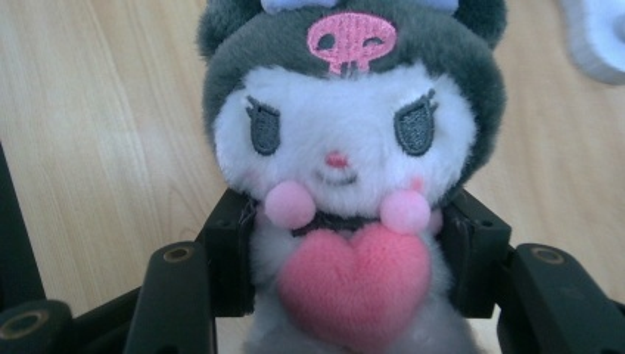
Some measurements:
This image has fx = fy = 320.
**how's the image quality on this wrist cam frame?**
slightly soft and grainy

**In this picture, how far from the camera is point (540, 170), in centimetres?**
20.2 cm

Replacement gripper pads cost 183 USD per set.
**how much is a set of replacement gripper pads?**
A set of replacement gripper pads costs 183 USD.

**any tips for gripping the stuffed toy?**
grip gently, it's soft and squishable

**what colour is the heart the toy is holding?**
pink

